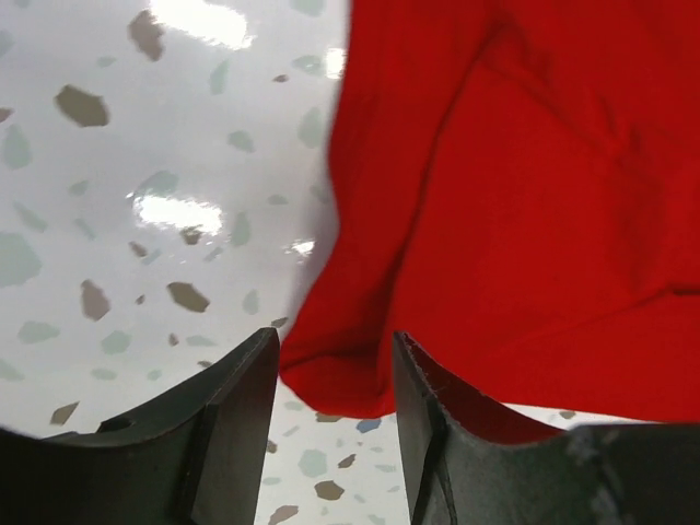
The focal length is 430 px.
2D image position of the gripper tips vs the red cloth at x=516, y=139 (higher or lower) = lower
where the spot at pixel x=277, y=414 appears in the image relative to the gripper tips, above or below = below
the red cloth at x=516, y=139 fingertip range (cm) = 13.4
